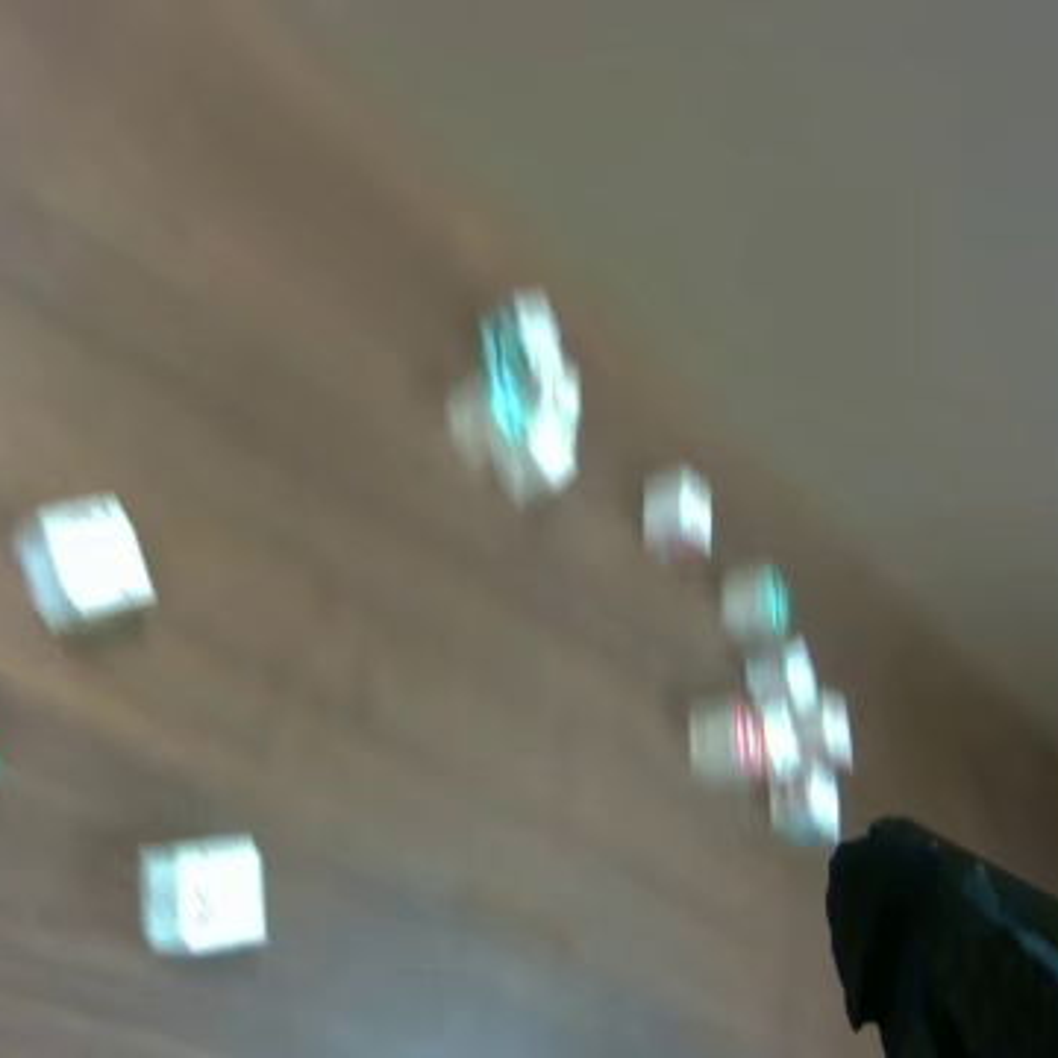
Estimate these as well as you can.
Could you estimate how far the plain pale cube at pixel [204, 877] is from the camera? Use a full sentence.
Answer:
Looking through the camera, the plain pale cube at pixel [204, 877] is about 0.310 metres away.
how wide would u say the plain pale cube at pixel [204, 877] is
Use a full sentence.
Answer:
To grasp the plain pale cube at pixel [204, 877], the gripper must open about 0.039 metres.
